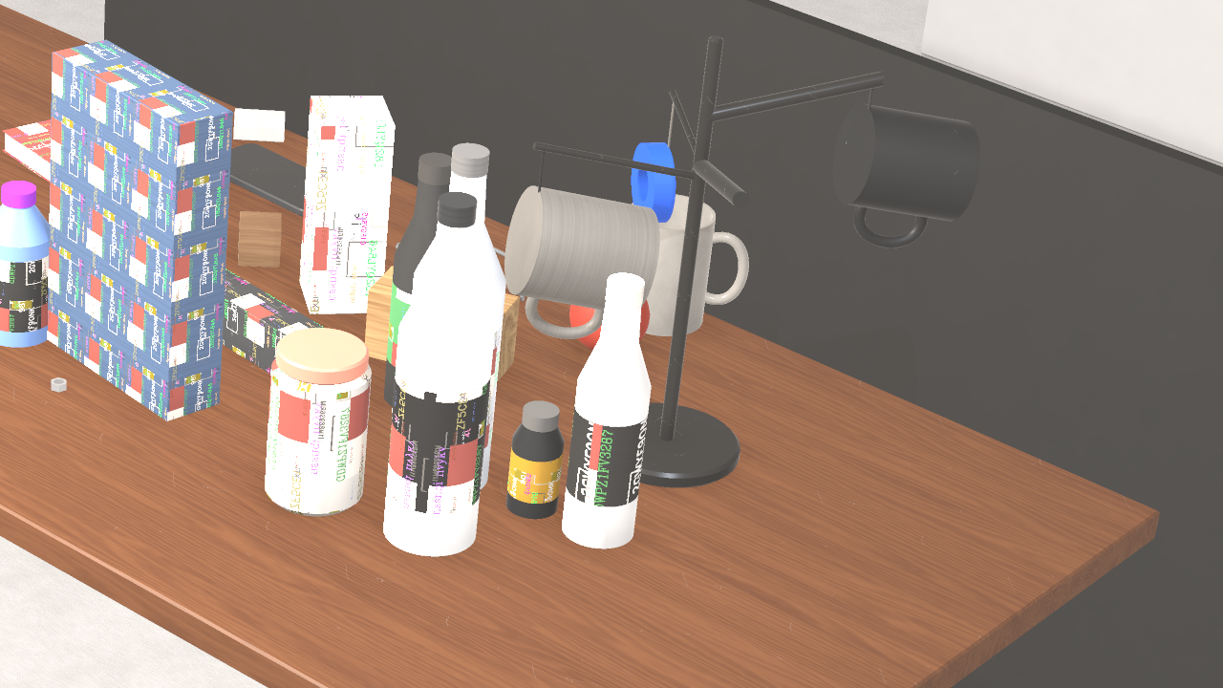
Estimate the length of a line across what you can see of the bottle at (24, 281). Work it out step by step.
Real span ≈ 14.9 cm
Edges: (24, 182), (24, 346)
Apparent span = 346 − 182 = 164 px
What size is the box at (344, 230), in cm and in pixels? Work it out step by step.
Real span ≈ 20.3 cm
Edges: (340, 313), (353, 96)
Apparent span = √((353 − 340)² + (313 − 96)²) = 217 px
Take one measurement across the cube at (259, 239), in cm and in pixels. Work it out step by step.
Real span ≈ 5.1 cm
Edges: (258, 265), (261, 212)
Apparent span = √((261 − 258)² + (265 − 212)²) = 53 px
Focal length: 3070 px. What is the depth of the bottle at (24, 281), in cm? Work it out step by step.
Distance = focal length × real span / apparent span = 3070 × 14.9 / 164 = 278.9 cm
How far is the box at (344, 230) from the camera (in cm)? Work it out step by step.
Distance = focal length × real span / apparent span = 3070 × 20.3 / 217 = 287.2 cm
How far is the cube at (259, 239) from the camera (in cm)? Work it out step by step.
Distance = focal length × real span / apparent span = 3070 × 5.1 / 53 = 295.4 cm
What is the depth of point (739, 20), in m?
3.224
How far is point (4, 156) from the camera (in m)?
3.074
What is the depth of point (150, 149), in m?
2.544
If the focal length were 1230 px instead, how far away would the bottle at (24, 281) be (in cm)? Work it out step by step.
Distance = focal length × real span / apparent span = 1230 × 14.9 / 164 = 111.8 cm
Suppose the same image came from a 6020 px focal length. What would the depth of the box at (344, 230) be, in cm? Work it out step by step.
Distance = focal length × real span / apparent span = 6020 × 20.3 / 217 = 563.2 cm
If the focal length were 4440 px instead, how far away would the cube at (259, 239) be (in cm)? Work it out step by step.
Distance = focal length × real span / apparent span = 4440 × 5.1 / 53 = 427.2 cm
